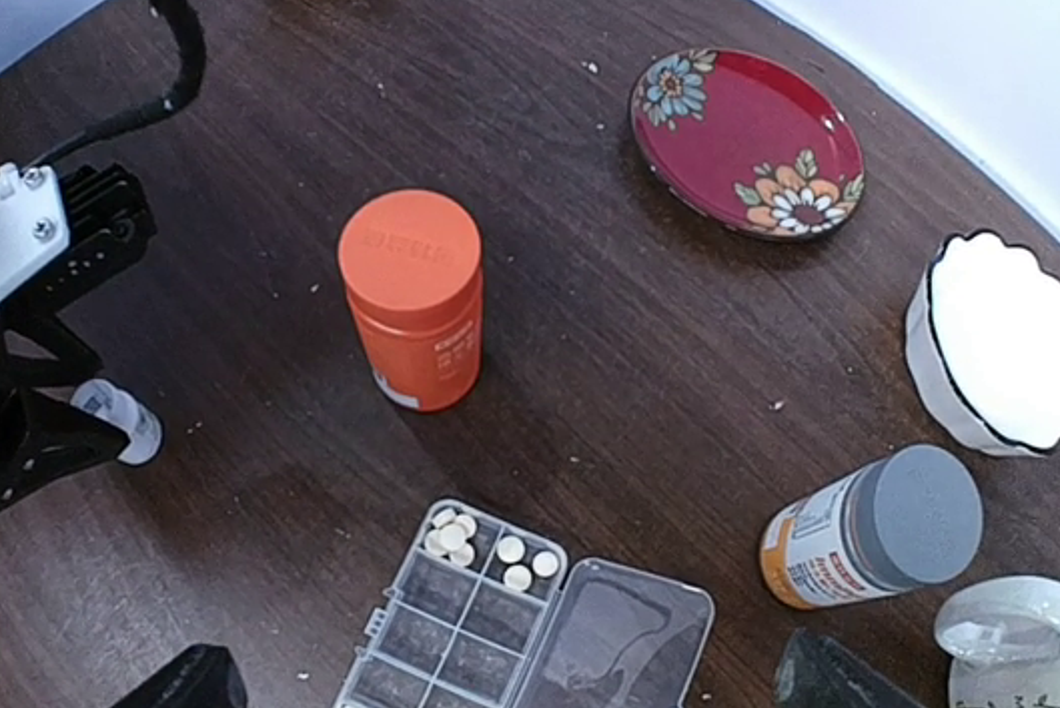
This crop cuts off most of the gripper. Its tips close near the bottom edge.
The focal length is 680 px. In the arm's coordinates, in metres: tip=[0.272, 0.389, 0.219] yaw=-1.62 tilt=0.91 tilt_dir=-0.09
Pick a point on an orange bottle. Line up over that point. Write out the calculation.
Orange bottle: pixel (413, 245)
Where the gripper would land: (491, 673)
Offset right in the image ≈ -0.028 m
Offset up in the image ≈ 0.144 m
Image right, in the arm's axes = (cos(yaw), sin(yaw)) = (cos(-1.62), sin(-1.62)) = (-0.049, -0.999)
Image up, in the arm's axes = (-sin(yaw), cos(yaw)) = (0.999, -0.049)
Move = offset right × image right + offset up × image up = -0.028 × (-0.049, -0.999) + 0.144 × (0.999, -0.049) = (0.145, 0.021) m
New position = tip + move = (0.272, 0.389) + (0.145, 0.021) = (0.417, 0.410) m
Distance to move = √(0.145² + 0.021²) = 0.147 m
Lined up already (within 0.02 m)? 0.147 ≥ 0.02, so no
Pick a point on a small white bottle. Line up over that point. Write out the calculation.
Small white bottle: pixel (141, 430)
Where the gripper would land: (491, 673)
Offset right in the image ≈ -0.165 m
Offset up in the image ≈ 0.101 m
Image right, in the arm's axes = (cos(yaw), sin(yaw)) = (cos(-1.62), sin(-1.62)) = (-0.049, -0.999)
Image up, in the arm's axes = (-sin(yaw), cos(yaw)) = (0.999, -0.049)
Move = offset right × image right + offset up × image up = -0.165 × (-0.049, -0.999) + 0.101 × (0.999, -0.049) = (0.109, 0.160) m
New position = tip + move = (0.272, 0.389) + (0.109, 0.160) = (0.381, 0.549) m
Distance to move = √(0.109² + 0.160²) = 0.194 m
Lined up already (within 0.02 m)? 0.194 ≥ 0.02, so no
